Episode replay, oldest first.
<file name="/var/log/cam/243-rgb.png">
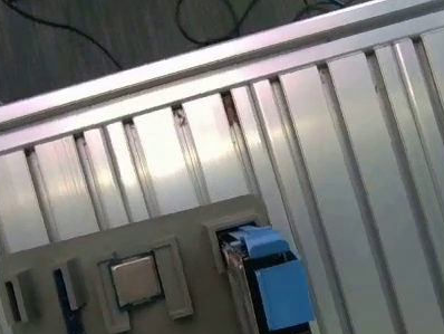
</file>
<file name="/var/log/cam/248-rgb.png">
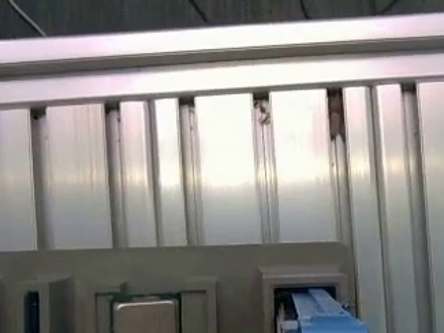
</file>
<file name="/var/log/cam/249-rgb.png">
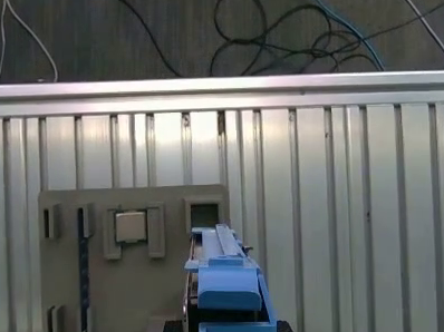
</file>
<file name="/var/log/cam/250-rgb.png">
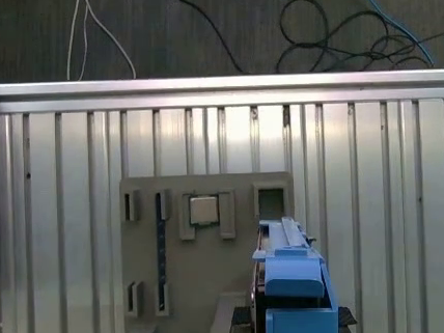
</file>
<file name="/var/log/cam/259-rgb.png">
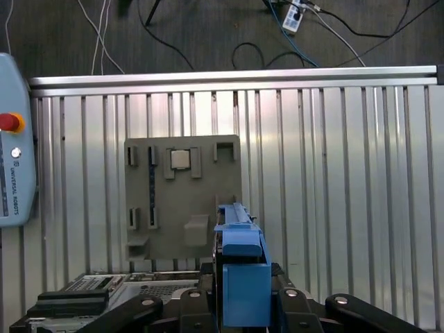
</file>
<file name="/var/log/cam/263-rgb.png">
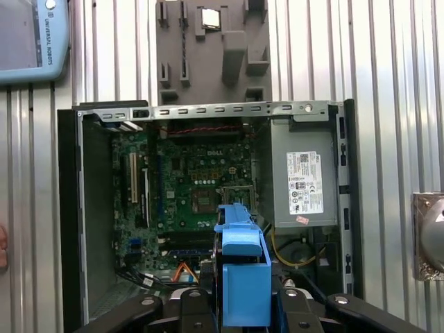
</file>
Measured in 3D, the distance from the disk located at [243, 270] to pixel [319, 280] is 391 millimeters.
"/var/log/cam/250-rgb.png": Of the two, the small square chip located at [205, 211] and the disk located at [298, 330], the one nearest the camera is the disk.
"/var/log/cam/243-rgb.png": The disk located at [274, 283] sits 185 millimeters from the camera.
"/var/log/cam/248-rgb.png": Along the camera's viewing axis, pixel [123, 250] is 284 millimeters out.
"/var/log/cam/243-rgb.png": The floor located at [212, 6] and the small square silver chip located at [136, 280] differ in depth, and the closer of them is the small square silver chip.
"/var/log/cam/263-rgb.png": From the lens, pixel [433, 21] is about 517 millimeters away.
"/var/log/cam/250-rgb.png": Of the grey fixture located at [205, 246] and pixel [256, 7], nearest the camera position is the grey fixture located at [205, 246].
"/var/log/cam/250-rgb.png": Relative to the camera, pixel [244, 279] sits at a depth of 489 millimeters.
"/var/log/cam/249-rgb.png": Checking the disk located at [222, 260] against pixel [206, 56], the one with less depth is the disk located at [222, 260].
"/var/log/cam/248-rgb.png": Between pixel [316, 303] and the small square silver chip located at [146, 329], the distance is 101 millimeters.
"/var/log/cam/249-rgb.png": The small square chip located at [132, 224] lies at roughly 468 millimeters from the camera.
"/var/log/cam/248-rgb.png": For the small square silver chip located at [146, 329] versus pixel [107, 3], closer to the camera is the small square silver chip located at [146, 329].
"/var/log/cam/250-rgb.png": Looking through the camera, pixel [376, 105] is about 493 millimeters away.
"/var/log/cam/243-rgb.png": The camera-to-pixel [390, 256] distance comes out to 351 millimeters.
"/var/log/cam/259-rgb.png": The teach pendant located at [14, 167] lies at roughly 461 millimeters from the camera.
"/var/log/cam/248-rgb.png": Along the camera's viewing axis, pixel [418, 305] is 276 millimeters out.
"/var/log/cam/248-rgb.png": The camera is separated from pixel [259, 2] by 1186 millimeters.
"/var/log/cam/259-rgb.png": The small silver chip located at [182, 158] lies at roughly 486 millimeters from the camera.
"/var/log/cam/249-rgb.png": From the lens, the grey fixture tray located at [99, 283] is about 471 millimeters away.
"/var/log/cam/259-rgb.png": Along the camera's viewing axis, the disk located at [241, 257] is 127 millimeters out.
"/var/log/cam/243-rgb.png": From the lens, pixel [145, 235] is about 329 millimeters away.
